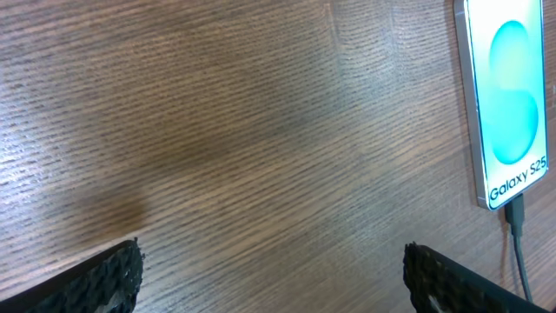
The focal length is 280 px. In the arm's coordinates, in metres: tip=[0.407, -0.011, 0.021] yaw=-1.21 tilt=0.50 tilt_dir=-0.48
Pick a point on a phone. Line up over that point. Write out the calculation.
Phone: at (499, 24)
Spot straight below the gripper: (246, 221)
Error right in the image ~ 0.155 m
Error up in the image ~ 0.105 m
Image right, in the arm's axes = (cos(yaw), sin(yaw)) = (cos(-1.21), sin(-1.21)) = (0.353, -0.936)
Image up, in the arm's axes = (-sin(yaw), cos(yaw)) = (0.936, 0.353)
Move = error right * image right + error up * image up = 0.155 * (0.353, -0.936) + 0.105 * (0.936, 0.353) = (0.153, -0.108) m
Target = tip + move = (0.407, -0.011) + (0.153, -0.108) = (0.560, -0.119) m
Distance to move = sqrt(0.153**2 + (-0.108)**2) = 0.187 m
Lined up before moving (within 0.02 m)? 0.187 >= 0.02, so no
